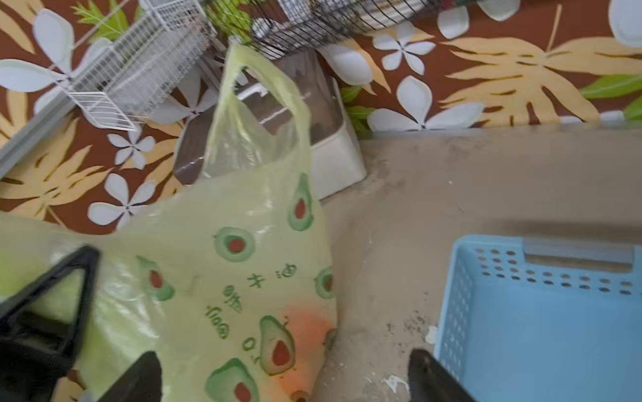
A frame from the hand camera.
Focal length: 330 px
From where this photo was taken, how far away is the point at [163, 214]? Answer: Approximately 27.8cm.
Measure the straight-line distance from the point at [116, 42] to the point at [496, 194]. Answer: About 73.1cm, straight-line.
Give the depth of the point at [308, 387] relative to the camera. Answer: About 42.9cm.
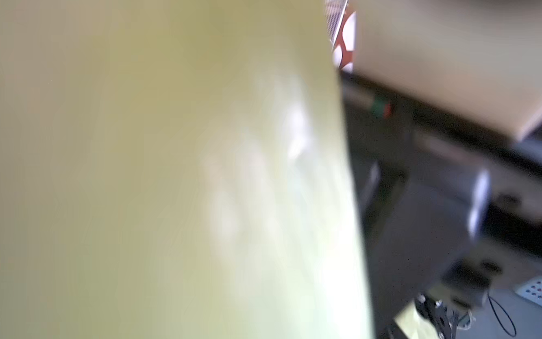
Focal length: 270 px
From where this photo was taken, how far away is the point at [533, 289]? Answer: Approximately 56.4cm.
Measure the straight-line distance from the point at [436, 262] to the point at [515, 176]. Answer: About 3.3cm, straight-line.
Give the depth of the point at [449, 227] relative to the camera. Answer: About 5.9cm.
